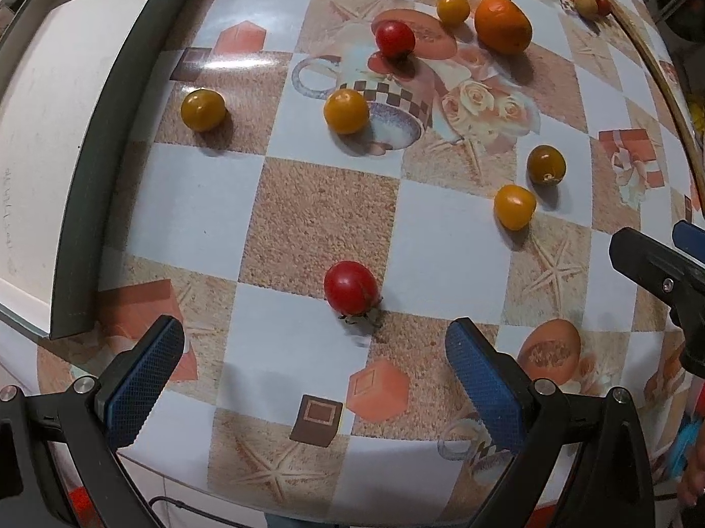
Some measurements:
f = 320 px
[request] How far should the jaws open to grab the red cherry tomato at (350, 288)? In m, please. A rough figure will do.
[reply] 0.02 m.
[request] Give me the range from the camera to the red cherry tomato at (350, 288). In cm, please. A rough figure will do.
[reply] 12 cm.
